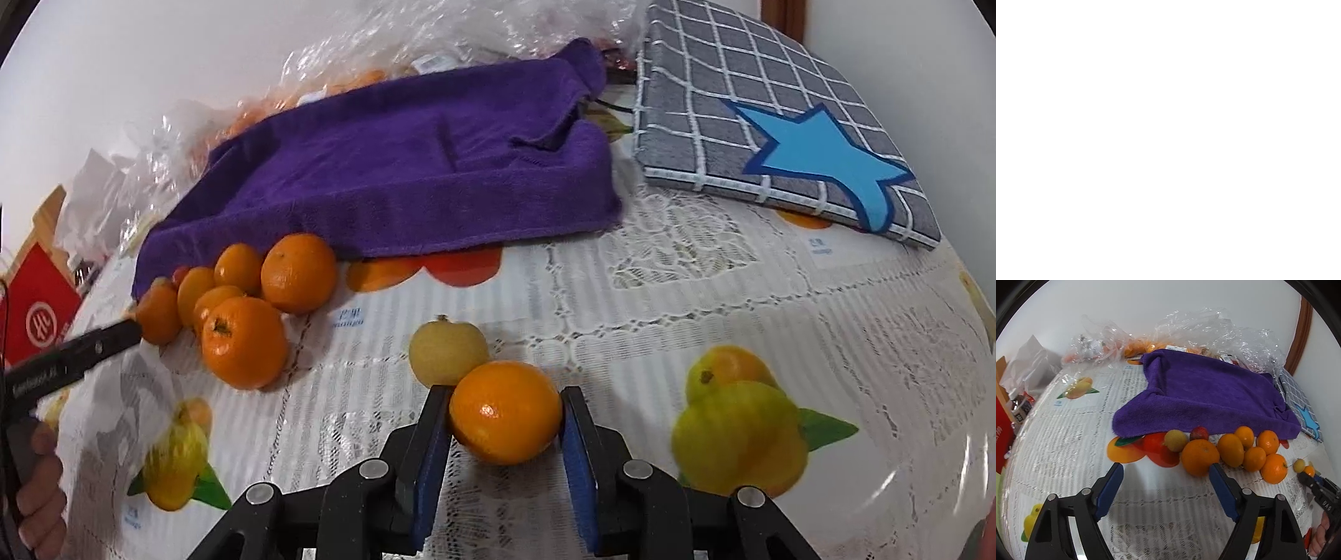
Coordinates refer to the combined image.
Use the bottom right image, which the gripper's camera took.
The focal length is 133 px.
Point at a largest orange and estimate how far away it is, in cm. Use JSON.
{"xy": [1199, 457], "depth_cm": 12.1}
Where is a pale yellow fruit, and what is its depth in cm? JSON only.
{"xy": [1175, 440], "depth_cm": 14.2}
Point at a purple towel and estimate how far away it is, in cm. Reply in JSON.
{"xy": [1203, 396], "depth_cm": 22.3}
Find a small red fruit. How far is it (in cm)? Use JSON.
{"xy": [1199, 433], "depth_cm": 15.0}
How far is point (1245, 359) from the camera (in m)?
0.333
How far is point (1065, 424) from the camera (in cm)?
15.1
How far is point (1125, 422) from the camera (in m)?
0.150
